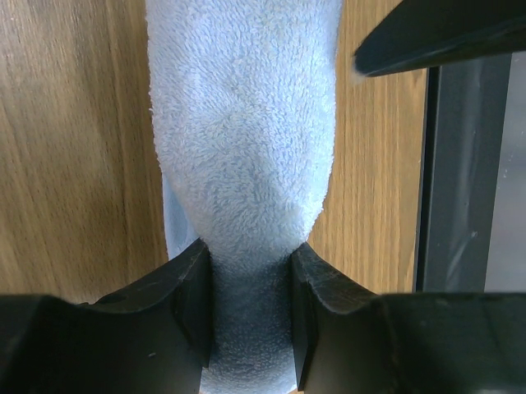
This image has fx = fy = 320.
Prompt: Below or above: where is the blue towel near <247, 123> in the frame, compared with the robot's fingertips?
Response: above

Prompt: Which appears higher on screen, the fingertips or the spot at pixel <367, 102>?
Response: the spot at pixel <367, 102>

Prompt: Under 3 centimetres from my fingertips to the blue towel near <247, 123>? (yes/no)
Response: no

